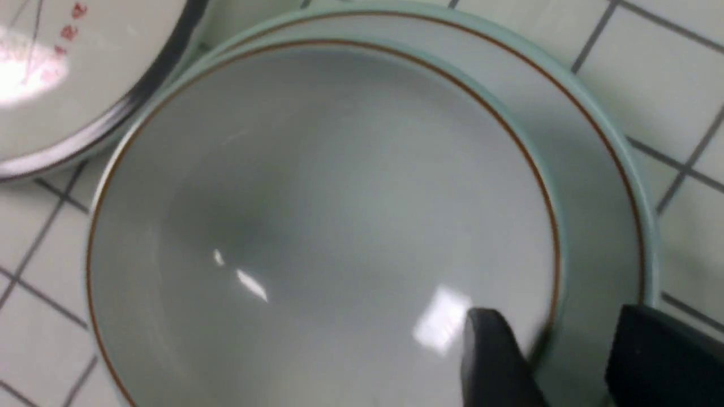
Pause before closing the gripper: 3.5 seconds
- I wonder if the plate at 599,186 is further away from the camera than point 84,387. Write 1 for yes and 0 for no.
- 0
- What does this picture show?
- A close view from above of pale round dishes with brown rims overlapping on a white tiled surface, with part of another round object at the upper left and dark gripper fingers at the lower right.
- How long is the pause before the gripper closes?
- 3.5 seconds
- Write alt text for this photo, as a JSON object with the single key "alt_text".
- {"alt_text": "Pale round dishes with brown rims on a white tiled surface, with dark gripper fingers nearby"}
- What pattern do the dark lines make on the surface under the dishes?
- A grid of squares
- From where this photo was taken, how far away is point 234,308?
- 183 mm
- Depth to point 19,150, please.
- 189 mm
